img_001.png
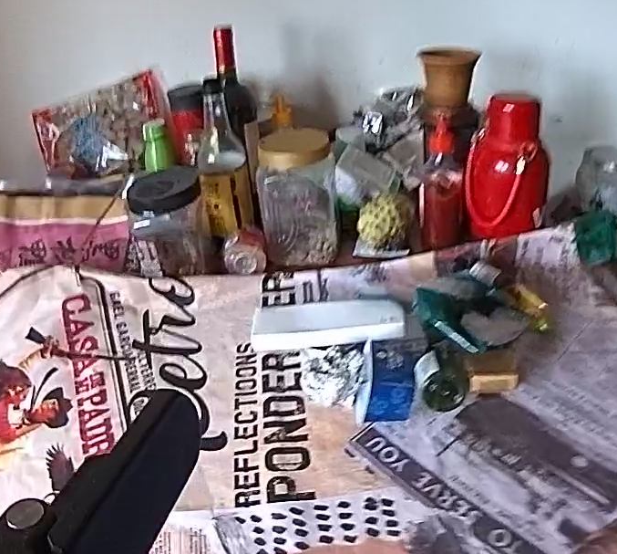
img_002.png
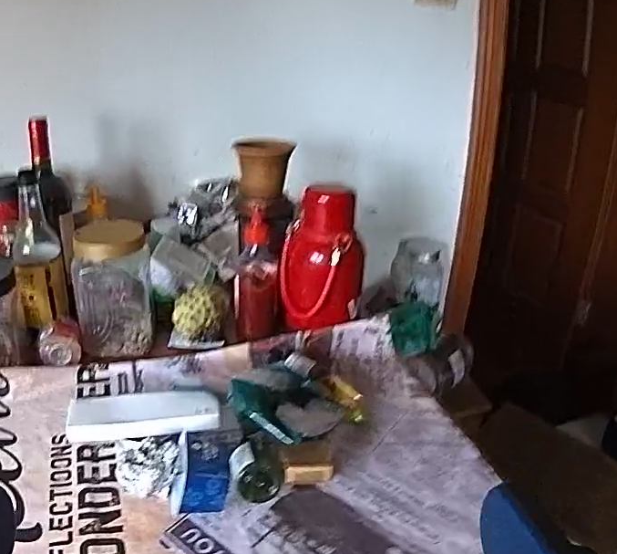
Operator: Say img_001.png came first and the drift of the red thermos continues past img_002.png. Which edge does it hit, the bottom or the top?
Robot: the bottom
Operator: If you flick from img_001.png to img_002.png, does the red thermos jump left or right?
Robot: left
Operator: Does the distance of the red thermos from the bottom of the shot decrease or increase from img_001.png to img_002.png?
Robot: decrease
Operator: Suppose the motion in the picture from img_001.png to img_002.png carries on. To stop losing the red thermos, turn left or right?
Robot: left
